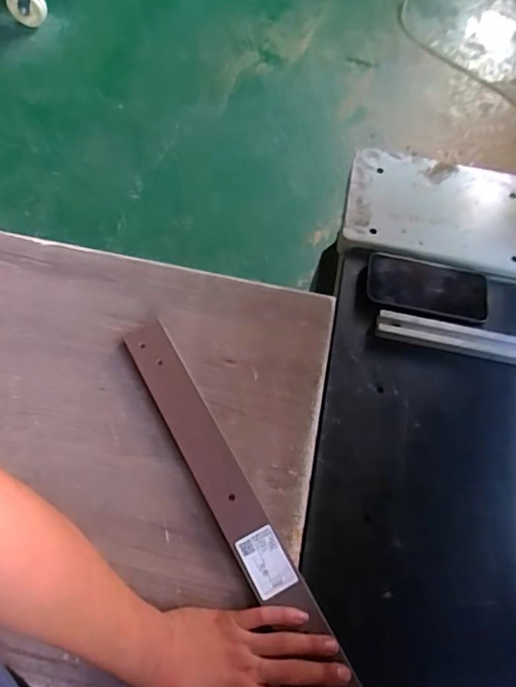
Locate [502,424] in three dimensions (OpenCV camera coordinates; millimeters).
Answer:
(283, 94, 628)

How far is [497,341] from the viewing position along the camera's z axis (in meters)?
0.667

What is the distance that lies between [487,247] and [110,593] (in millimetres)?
614

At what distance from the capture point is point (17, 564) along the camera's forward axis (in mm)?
335

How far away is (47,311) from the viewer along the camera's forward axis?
2.124 feet

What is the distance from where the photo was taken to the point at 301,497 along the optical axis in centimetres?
57.5

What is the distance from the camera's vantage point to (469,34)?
7.035ft

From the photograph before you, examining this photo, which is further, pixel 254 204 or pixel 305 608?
pixel 254 204

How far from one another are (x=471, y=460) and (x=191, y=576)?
1.092 ft

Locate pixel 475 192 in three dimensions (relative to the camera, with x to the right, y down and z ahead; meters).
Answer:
(0.301, -0.209, 0.757)

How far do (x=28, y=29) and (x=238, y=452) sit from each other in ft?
6.771

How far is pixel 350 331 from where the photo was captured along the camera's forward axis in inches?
26.24

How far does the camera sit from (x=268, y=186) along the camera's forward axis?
1.780 meters

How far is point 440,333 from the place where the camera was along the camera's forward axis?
26.09 inches

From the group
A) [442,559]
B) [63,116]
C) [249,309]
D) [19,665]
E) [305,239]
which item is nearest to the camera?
[19,665]

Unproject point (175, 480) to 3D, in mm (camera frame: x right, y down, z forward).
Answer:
(-90, 149, 573)

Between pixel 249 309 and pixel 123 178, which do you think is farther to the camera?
pixel 123 178

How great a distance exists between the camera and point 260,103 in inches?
74.40

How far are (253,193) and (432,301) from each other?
120.8 centimetres

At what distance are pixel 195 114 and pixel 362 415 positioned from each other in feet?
5.076

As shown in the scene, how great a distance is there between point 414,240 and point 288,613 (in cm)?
48.1

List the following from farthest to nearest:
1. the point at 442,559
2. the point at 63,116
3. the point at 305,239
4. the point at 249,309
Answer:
the point at 63,116, the point at 305,239, the point at 249,309, the point at 442,559

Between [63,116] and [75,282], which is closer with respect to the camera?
[75,282]
